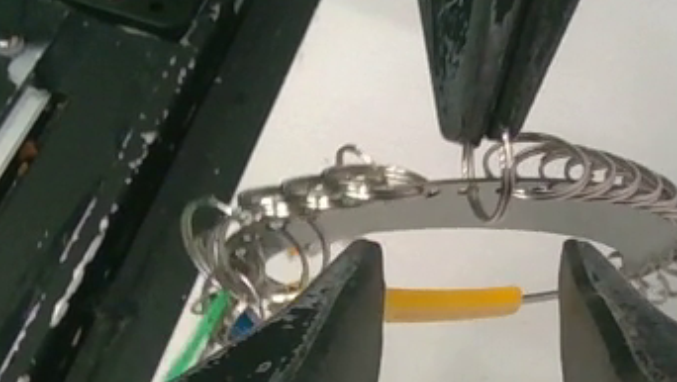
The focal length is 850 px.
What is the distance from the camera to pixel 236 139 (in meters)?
0.399

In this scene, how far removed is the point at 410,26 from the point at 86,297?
0.642 feet

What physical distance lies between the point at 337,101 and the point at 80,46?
0.116m

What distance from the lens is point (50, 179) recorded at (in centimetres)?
37.1

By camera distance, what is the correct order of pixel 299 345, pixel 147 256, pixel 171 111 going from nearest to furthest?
pixel 299 345 → pixel 147 256 → pixel 171 111

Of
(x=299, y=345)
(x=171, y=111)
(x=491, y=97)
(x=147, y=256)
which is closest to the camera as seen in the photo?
(x=299, y=345)

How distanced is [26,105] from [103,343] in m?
0.111

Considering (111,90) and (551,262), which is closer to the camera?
(551,262)

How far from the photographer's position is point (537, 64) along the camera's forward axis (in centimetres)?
14.4

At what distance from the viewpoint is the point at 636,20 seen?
44.3cm

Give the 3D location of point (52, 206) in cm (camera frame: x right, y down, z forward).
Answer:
(-11.2, 0.6, 36.5)

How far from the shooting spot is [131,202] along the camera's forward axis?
0.372 m

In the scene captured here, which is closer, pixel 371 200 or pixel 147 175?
pixel 371 200

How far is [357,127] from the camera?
395 mm

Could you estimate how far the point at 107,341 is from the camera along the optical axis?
0.346m

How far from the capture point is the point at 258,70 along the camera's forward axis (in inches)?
16.48

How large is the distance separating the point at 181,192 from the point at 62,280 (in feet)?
0.199

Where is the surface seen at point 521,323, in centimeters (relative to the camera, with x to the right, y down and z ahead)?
(7.8, 5.6, 35.4)

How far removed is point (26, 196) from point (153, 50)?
0.087m

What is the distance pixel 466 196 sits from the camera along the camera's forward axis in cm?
16.7

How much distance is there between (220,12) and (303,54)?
44 mm

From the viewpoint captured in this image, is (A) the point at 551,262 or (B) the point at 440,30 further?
(A) the point at 551,262

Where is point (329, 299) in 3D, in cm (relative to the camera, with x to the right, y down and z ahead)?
(-0.1, 1.4, 11.3)
